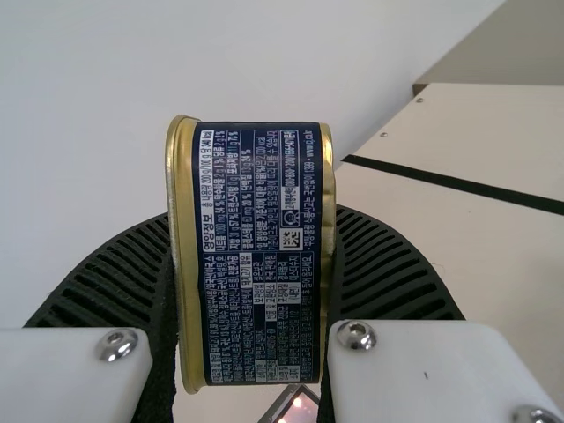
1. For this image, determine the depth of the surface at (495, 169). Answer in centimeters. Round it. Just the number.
50
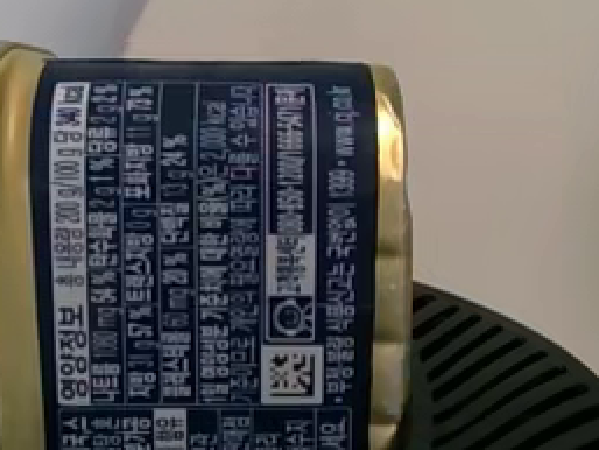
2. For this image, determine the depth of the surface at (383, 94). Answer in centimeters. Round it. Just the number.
10
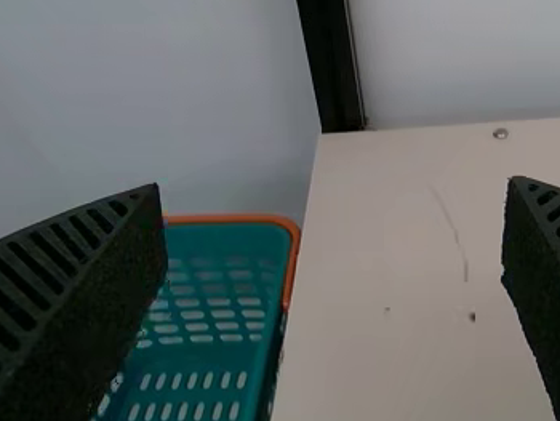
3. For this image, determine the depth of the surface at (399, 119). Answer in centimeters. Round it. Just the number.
63
